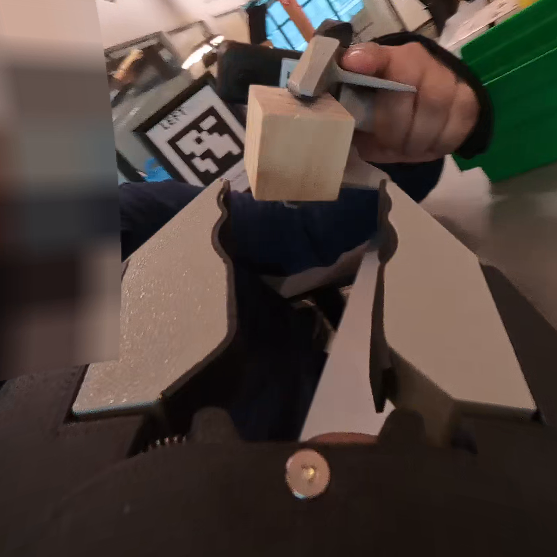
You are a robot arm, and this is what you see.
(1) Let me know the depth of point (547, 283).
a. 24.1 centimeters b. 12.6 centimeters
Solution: a. 24.1 centimeters
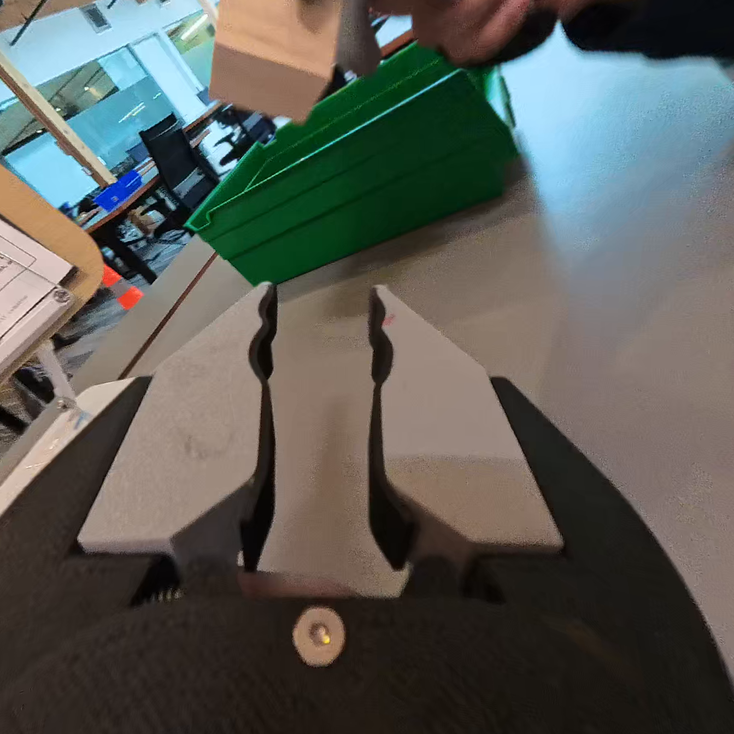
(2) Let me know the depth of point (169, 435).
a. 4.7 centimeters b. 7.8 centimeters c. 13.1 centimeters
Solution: b. 7.8 centimeters
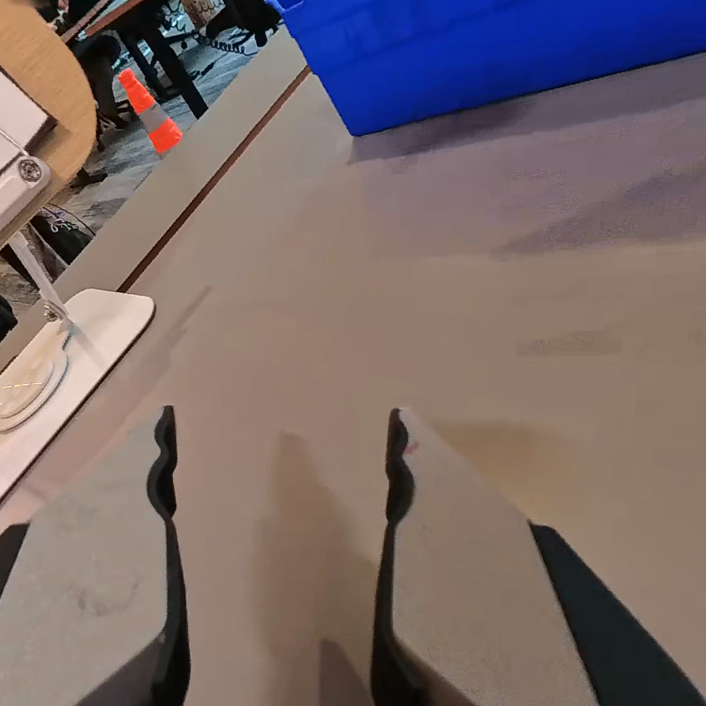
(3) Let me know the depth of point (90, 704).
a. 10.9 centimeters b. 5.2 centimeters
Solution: b. 5.2 centimeters
